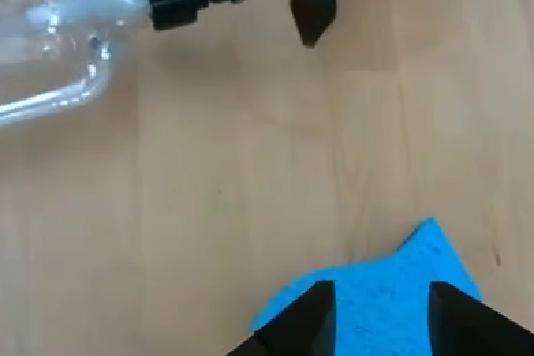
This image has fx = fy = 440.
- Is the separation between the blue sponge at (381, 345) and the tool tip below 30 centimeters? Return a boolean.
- true
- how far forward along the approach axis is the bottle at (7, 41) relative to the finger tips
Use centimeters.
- 11.1 centimeters
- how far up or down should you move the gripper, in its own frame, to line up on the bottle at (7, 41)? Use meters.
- up by 0.066 meters
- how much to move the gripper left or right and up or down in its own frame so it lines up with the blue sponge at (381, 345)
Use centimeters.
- right by 1.5 centimeters; down by 7.2 centimeters
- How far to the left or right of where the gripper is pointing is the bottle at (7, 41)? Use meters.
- left by 0.152 meters
